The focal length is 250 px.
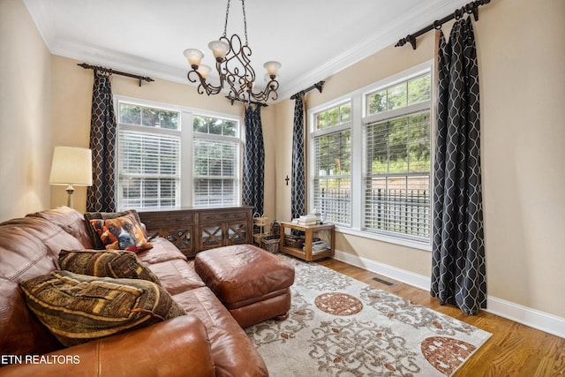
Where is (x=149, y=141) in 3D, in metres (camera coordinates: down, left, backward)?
(-0.73, 2.08, -3.98)

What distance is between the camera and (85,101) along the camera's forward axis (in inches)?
137

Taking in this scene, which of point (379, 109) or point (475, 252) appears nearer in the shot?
point (475, 252)

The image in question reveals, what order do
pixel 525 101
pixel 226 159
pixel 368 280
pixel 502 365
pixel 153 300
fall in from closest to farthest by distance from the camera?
1. pixel 153 300
2. pixel 502 365
3. pixel 525 101
4. pixel 368 280
5. pixel 226 159

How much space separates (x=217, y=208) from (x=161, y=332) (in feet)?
10.8

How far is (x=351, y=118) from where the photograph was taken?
3602 mm

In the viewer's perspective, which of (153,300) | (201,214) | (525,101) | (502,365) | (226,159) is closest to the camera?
(153,300)

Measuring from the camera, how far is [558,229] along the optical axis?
77.2 inches

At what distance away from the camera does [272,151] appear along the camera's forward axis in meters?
5.13

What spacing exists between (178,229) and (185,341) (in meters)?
3.20

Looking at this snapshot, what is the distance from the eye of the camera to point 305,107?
4332mm

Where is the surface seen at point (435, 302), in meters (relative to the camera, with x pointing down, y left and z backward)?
(1.11, -1.49, -2.49)

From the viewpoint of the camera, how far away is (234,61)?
376cm

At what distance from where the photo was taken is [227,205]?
468 cm

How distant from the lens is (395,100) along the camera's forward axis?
10.3ft

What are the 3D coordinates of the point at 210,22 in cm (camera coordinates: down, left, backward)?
(-187, 81, -287)

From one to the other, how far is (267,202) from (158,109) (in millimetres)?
2491

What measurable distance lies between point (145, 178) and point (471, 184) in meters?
4.20

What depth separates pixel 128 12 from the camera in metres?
2.71

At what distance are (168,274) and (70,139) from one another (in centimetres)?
279

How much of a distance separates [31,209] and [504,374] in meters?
4.18

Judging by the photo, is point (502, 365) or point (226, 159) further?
point (226, 159)

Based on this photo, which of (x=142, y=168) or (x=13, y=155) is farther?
(x=142, y=168)
